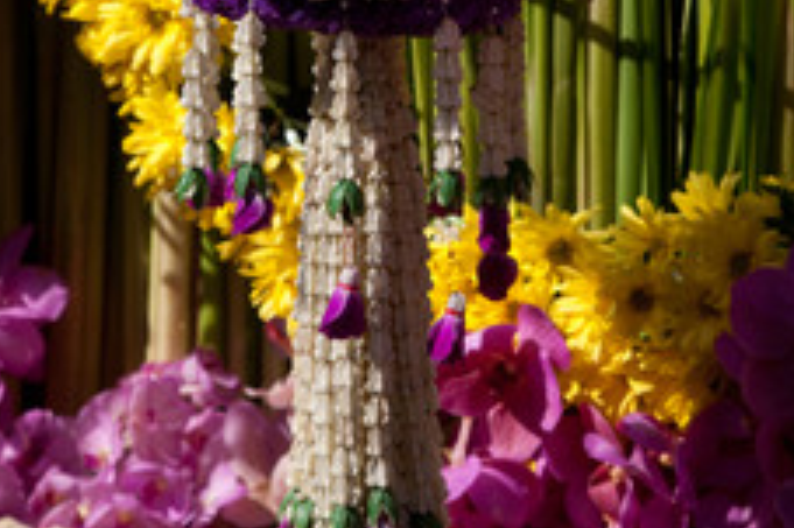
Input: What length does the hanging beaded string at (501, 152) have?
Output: 0.14 m
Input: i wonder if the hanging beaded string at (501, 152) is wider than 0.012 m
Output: yes
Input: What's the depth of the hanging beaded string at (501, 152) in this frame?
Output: 1.63 m
